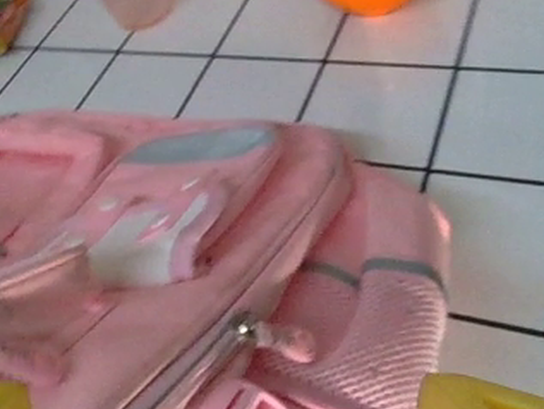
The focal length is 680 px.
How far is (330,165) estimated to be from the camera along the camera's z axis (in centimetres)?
38.1

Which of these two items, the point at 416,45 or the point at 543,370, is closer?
the point at 543,370

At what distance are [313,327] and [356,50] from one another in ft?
0.92

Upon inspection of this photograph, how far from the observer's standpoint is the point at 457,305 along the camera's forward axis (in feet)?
1.25

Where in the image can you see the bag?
[86, 260]

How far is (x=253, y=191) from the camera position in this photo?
37.1 centimetres

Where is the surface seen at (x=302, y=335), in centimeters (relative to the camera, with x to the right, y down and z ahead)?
(1.3, 5.7, 30.3)

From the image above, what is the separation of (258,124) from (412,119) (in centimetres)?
12.3

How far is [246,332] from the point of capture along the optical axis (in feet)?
0.96

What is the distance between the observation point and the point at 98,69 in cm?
59.9

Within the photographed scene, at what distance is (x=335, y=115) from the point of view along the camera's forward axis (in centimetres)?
49.4

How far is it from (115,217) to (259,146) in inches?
3.60

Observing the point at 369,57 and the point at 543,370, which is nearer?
the point at 543,370

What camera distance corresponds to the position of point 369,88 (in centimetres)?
50.5

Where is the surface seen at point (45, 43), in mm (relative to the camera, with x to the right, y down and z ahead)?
(-225, -160, 649)

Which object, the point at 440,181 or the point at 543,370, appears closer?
the point at 543,370

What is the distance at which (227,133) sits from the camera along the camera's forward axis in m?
0.41

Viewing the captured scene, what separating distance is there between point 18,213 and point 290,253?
7.19 inches
